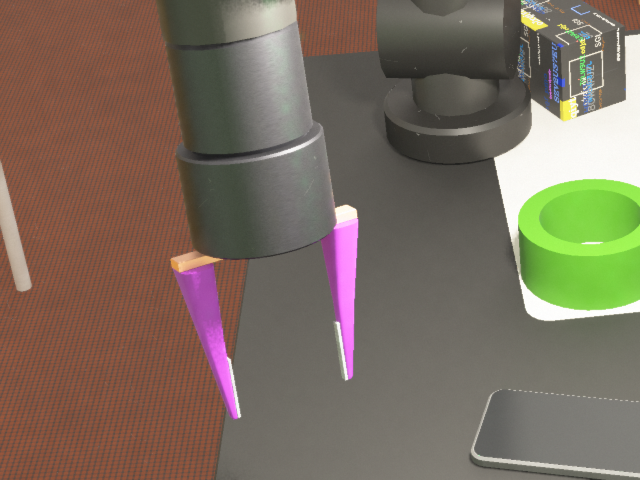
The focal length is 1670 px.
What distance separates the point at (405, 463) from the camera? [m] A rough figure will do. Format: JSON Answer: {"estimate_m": 1.1}
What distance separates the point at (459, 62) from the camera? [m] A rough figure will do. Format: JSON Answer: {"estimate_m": 1.4}
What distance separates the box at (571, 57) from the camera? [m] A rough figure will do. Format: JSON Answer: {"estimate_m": 1.4}
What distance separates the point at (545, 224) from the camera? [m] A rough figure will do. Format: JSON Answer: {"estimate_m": 1.3}
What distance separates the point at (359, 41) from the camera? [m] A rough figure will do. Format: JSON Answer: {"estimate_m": 3.8}
